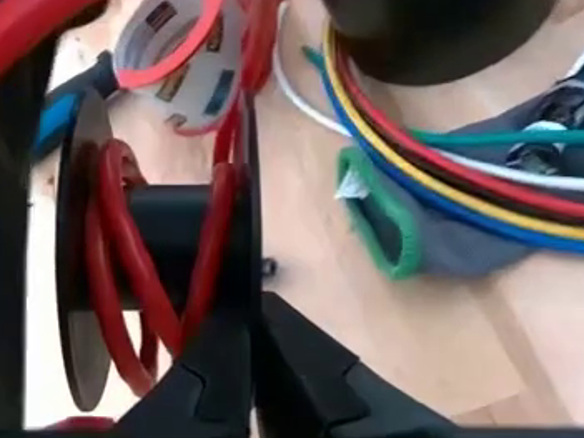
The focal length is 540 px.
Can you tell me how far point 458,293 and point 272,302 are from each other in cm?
15.5

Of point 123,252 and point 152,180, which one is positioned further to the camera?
point 152,180

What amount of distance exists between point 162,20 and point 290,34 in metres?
0.08

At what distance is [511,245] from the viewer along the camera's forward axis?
0.748 ft

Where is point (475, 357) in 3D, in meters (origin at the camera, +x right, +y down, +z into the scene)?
(0.068, 0.052, 0.219)

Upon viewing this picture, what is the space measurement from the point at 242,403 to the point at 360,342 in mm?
184

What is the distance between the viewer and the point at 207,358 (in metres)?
0.07

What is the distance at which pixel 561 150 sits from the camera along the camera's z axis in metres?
0.22

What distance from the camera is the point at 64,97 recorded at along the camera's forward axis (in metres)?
0.39

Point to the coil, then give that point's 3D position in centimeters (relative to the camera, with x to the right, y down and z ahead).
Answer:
[167,263], at (-2.6, 0.9, 10.9)

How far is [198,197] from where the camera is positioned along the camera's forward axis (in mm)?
113

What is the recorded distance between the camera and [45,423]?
0.965 feet

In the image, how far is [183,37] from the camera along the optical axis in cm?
33.8

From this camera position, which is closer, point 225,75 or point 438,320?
point 438,320

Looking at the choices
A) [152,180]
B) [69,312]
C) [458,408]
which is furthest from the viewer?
[152,180]

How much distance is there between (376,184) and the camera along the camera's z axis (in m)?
0.25

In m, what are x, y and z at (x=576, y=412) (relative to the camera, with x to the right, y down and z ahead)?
(0.094, 0.065, 0.199)
